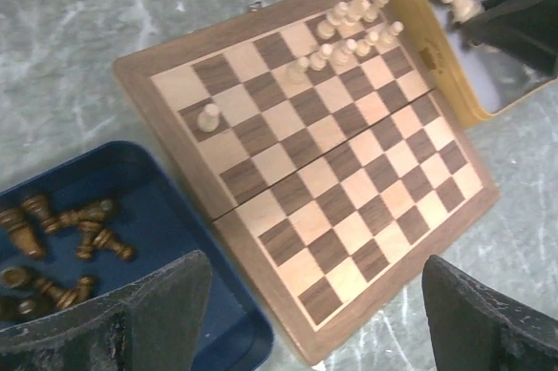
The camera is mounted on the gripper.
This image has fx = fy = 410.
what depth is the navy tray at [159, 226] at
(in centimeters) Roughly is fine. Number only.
32
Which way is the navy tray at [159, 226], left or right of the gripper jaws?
left
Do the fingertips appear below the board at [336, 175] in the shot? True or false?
True
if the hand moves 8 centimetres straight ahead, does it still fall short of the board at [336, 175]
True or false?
True
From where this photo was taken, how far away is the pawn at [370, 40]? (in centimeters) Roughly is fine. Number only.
40
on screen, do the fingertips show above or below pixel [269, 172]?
Below
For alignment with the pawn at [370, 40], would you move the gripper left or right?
right
